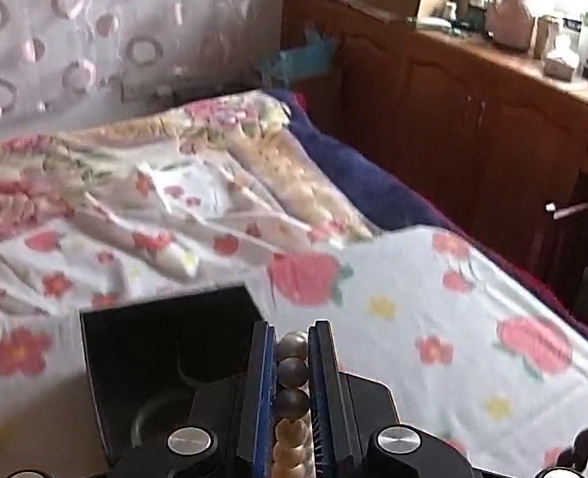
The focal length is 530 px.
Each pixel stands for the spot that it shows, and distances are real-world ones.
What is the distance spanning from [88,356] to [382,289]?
28.2cm

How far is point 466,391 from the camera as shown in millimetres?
400

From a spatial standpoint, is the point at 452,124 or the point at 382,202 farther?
the point at 452,124

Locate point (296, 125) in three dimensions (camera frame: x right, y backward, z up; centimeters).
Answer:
(0.6, -144.1, 31.4)

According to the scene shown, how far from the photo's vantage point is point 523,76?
4.489 feet

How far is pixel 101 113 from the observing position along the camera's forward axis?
206.1cm

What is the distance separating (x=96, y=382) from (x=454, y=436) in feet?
0.840

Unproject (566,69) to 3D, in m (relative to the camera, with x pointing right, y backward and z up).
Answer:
(0.803, -1.350, 0.488)

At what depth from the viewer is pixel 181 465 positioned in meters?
0.077

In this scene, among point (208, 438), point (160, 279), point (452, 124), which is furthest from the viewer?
point (452, 124)

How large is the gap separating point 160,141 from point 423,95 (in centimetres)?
91.1

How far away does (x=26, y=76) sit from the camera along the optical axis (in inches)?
70.81

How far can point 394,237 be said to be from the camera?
22.56 inches

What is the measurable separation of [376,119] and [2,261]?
1451 mm

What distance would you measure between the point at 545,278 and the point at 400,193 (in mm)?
410

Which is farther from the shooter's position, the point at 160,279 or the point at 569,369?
the point at 160,279

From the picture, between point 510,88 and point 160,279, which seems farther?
point 510,88

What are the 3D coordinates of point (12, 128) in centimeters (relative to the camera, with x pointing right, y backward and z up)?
(-113.0, -187.3, 42.8)

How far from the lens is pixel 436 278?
0.519 metres

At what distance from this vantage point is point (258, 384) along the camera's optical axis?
101 millimetres

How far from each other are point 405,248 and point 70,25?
1776mm

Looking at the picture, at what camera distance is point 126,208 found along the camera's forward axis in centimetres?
103.9

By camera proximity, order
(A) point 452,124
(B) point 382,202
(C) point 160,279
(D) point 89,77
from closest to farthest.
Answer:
(C) point 160,279 → (B) point 382,202 → (A) point 452,124 → (D) point 89,77
